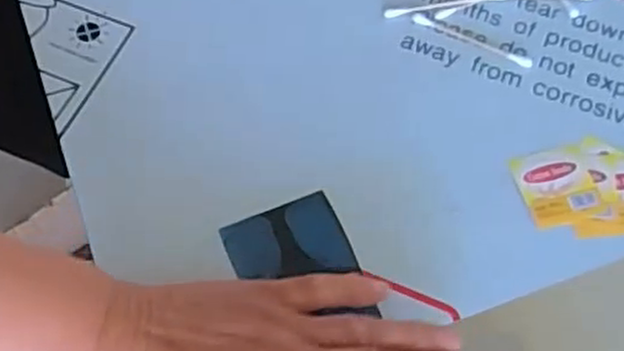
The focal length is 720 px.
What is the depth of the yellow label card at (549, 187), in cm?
38.1
